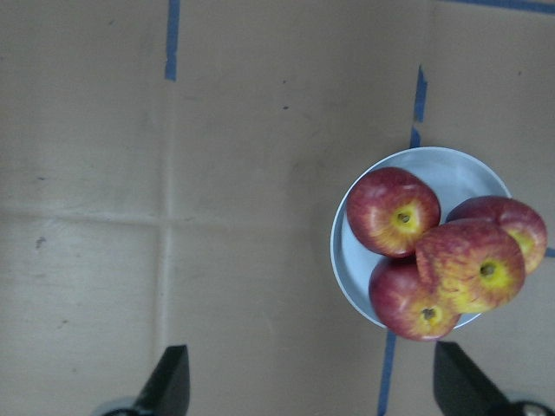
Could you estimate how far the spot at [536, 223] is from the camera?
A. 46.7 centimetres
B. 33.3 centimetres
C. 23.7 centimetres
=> B.
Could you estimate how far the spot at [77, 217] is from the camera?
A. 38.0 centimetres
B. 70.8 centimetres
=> A.
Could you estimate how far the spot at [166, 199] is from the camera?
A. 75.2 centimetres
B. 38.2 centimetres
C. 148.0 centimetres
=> B.
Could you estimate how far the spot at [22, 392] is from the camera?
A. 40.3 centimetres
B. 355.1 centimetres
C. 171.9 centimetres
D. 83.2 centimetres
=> A.
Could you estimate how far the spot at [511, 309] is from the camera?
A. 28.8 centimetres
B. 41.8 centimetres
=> B.
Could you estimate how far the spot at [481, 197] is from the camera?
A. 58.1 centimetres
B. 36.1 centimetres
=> B.
